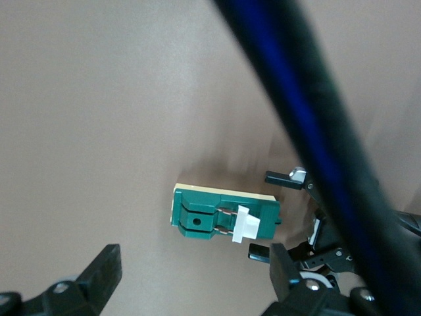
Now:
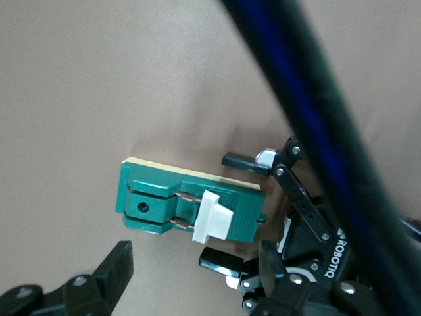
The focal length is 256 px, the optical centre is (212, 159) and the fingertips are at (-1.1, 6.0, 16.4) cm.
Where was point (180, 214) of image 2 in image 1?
[220, 223]
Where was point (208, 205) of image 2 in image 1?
[243, 216]
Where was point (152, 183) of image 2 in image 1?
[203, 203]
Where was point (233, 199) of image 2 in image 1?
[257, 209]
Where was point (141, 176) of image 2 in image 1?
[193, 198]
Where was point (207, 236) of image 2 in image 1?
[242, 238]
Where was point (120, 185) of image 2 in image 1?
[174, 206]
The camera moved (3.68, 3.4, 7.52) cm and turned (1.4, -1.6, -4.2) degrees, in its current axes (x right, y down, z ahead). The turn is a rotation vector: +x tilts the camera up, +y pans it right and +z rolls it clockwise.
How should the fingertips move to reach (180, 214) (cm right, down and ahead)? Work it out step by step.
In image 1: (220, 223)
Lens distortion: small
Without the rotation = (220, 223) rotated by (-1.4, 1.6, 4.2) degrees = (222, 230)
Shift in x = 222 - 180 = 42 px
Pixels from centre = 222 - 212 = 10 px
Depth = (focal length × move right - pixels from centre × move ahead) / shift = (256 × 3.68 - 10 × 7.52) / 42 = (942.08 - 75.2) / 42 = 866.88 / 42 = 20.6 cm
Right of the camera = (x - centre x) × depth / focal length = (180 - 212) × 20.6 / 256 = -2.6 cm
Down from the camera = (y - centre y) × depth / focal length = (214 - 159) × 20.6 / 256 = 4.4 cm
Offset = (right, down, depth) - fingertips = (-2.6, 4.4, 20.6) - (-1.1, 6.0, 16.4) = (-1.5, -1.6, 4.2) cm
Between the fingers? no
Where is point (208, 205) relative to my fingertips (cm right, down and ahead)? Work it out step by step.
In image 1: (243, 216)
Lens distortion: small
Without the rotation = (243, 216) rotated by (-1.4, 1.6, 4.2) degrees = (246, 225)
Shift in x = 246 - 208 = 38 px
Pixels from centre = 246 - 212 = 34 px
Depth = (focal length × move right - pixels from centre × move ahead) / shift = (256 × 3.68 - 34 × 7.52) / 38 = (942.08 - 255.68) / 38 = 686.4 / 38 = 18.1 cm
Right of the camera = (x - centre x) × depth / focal length = (208 - 212) × 18.1 / 256 = -0.3 cm
Down from the camera = (y - centre y) × depth / focal length = (205 - 159) × 18.1 / 256 = 3.3 cm
Offset = (right, down, depth) - fingertips = (-0.3, 3.3, 18.1) - (-1.1, 6.0, 16.4) = (0.8, -2.7, 1.7) cm
Between the fingers? no
